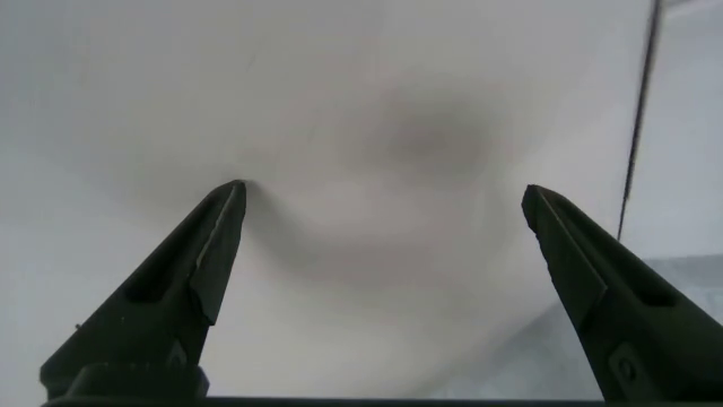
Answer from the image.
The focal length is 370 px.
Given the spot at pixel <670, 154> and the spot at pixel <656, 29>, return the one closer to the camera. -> the spot at pixel <656, 29>
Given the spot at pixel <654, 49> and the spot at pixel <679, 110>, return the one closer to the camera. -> the spot at pixel <654, 49>
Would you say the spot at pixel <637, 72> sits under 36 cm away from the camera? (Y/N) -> Y
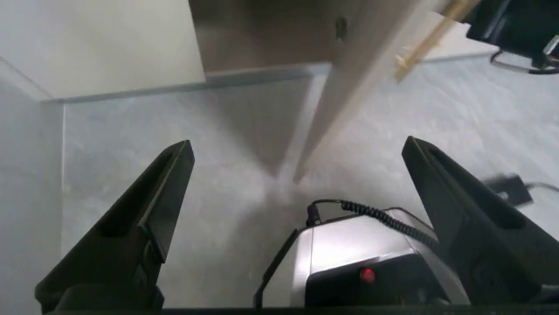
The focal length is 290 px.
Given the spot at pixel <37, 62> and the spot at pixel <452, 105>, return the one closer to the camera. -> the spot at pixel <37, 62>
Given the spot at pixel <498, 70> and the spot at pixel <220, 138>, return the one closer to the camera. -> the spot at pixel <220, 138>
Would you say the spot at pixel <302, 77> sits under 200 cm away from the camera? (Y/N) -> Y
